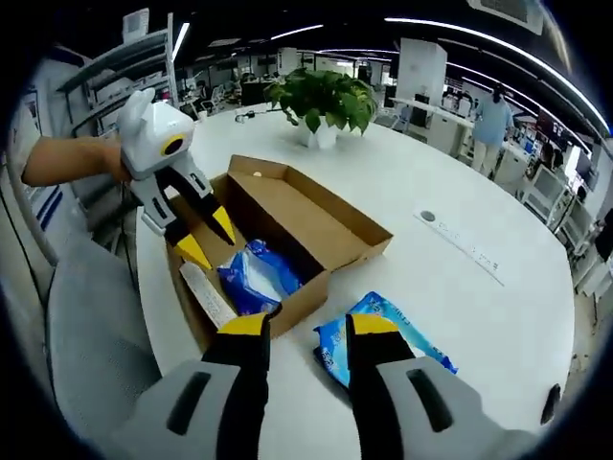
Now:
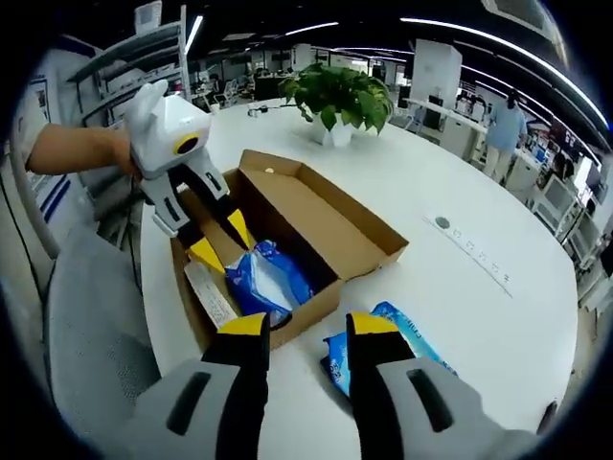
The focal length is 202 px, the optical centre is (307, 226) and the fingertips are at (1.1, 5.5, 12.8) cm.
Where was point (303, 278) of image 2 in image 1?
[292, 273]
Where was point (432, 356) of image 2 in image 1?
[422, 343]
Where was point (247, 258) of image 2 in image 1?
[239, 257]
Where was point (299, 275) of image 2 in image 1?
[288, 270]
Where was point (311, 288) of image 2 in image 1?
[300, 282]
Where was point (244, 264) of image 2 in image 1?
[237, 263]
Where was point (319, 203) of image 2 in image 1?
[307, 204]
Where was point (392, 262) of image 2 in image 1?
[377, 254]
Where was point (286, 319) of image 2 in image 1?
[277, 310]
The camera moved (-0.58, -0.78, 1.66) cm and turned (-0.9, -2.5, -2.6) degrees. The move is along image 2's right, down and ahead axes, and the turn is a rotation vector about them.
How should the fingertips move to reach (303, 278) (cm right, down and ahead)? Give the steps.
Same point in image 1: (292, 273)
Lens distortion: small
With the camera's turn undone = (292, 273) rotated by (0.9, 2.5, 2.6) degrees = (299, 269)
Parallax in y = 269 − 278 = -9 px, too small to triangulate
Depth by eye ≈ 24.1 cm
Right of the camera ≈ -0.5 cm
Down from the camera ≈ 6.4 cm
From the fingertips = (right, down, depth) − fingertips = (-0.5, 6.4, 24.1) − (1.1, 5.5, 12.8) = (-1.6, 0.9, 11.3) cm
Would the fingertips close on that exact spot? no
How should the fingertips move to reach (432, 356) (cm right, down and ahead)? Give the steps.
Same point in image 1: (422, 343)
Lens distortion: too large to triangulate
Depth by eye ≈ 16.7 cm
Right of the camera ≈ 14.8 cm
Down from the camera ≈ 15.5 cm
From the fingertips = (right, down, depth) − fingertips = (14.8, 15.5, 16.7) − (1.1, 5.5, 12.8) = (13.7, 10.0, 3.9) cm
Would the fingertips close on that exact spot? no
